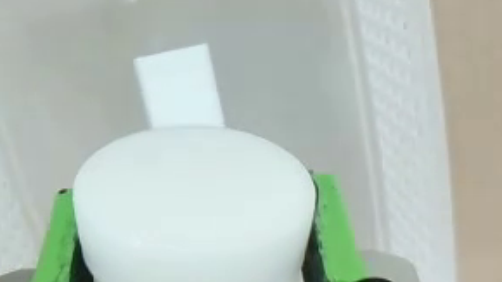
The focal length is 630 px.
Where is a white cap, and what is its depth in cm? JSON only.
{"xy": [189, 217], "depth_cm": 13.5}
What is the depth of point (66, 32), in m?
0.30
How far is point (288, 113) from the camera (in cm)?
31.4
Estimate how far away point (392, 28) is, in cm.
25.4
